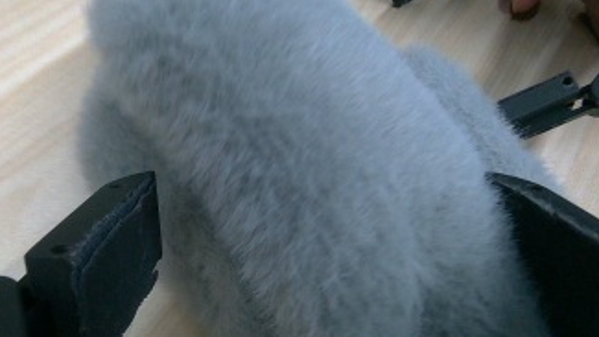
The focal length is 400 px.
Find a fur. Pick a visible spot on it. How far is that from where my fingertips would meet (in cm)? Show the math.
Where the fingertips would meet: pixel (316, 196), depth ≈ 11.4 cm
Fur: pixel (321, 140), depth ≈ 8.3 cm
Ahead = object depth − fingertip depth = 8.3 − 11.4 = -3.1 cm
Right of the fingertips ≈ -0.1 cm
Down from the fingertips ≈ -1.3 cm
Straight-line distance = √(ahead² + right² + down²) = √((-3.1)² + (-0.1)² + (-1.3)²) = 3.4 cm
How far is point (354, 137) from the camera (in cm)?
8.3
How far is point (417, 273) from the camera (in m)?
0.078
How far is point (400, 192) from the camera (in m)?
0.081
